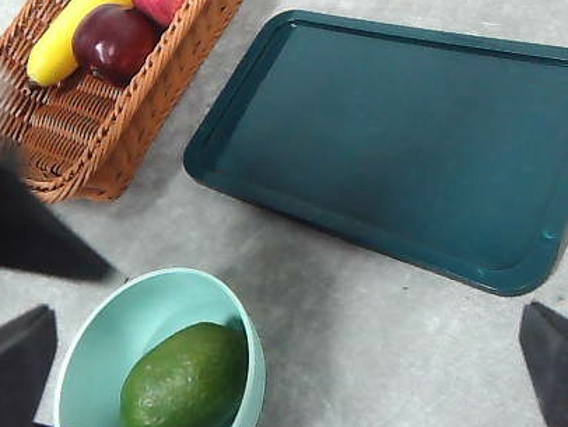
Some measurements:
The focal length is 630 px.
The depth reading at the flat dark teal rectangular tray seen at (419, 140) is 40 centimetres.
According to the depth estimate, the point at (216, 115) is 48 centimetres from the camera.
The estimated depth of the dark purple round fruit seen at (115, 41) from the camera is 49 centimetres.
